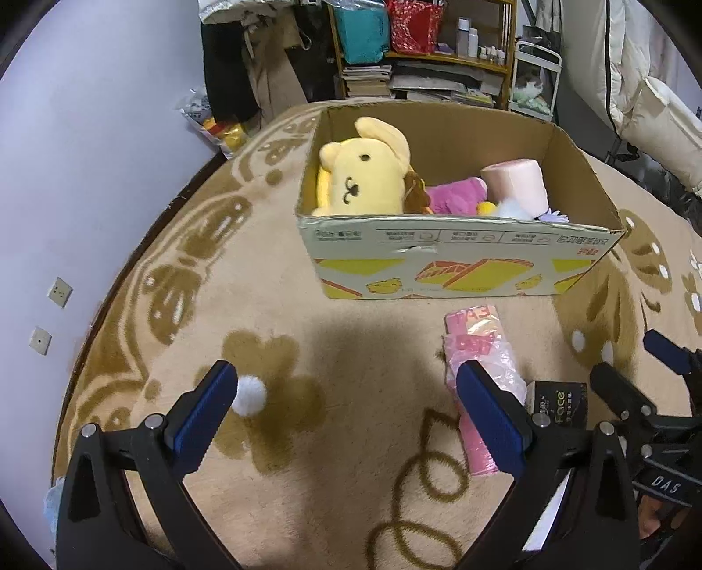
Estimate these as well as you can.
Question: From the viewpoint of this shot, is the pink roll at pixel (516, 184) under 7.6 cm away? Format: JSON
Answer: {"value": false}

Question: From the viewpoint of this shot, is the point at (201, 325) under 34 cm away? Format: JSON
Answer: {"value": true}

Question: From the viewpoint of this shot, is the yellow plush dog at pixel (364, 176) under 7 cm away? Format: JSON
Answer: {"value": false}

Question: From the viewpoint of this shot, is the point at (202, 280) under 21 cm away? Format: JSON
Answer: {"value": false}

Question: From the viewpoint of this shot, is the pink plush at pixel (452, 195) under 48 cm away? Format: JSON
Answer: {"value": true}

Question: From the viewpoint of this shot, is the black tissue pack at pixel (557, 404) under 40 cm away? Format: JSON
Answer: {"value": true}

